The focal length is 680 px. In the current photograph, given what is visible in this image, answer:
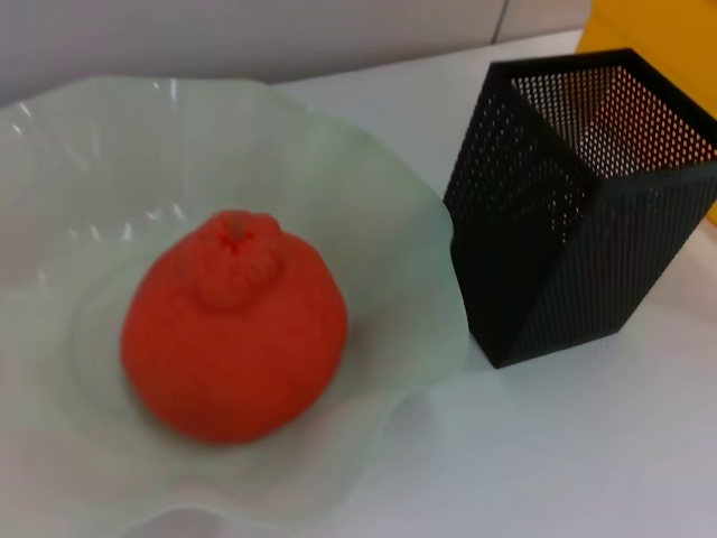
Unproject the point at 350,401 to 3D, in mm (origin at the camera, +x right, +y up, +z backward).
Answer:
(0, -47, -246)

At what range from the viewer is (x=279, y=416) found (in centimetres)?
23.7

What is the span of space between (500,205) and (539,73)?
0.06 meters

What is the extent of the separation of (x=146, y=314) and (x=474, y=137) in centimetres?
14.2

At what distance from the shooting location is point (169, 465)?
24.0cm

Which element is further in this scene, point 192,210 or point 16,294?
point 192,210

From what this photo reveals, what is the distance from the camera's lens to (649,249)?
0.26 metres

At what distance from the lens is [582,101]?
0.953 ft

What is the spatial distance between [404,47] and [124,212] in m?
0.23

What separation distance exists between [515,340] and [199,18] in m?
0.24

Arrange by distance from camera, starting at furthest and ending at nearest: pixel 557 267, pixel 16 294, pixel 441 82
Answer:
pixel 441 82, pixel 16 294, pixel 557 267

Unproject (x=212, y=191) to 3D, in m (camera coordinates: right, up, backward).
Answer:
(-0.065, 0.038, -0.318)

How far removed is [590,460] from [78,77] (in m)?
0.31

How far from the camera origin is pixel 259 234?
0.22 m

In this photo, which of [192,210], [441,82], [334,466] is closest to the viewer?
[334,466]

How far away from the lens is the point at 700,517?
258 millimetres

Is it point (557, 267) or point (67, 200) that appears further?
point (67, 200)

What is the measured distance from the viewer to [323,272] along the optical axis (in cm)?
25.3

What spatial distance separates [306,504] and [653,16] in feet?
1.03

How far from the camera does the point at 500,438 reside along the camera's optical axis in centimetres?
26.6

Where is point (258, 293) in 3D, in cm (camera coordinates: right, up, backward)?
(-3.0, -0.7, -22.3)

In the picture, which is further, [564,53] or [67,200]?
[564,53]

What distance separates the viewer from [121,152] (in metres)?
0.30
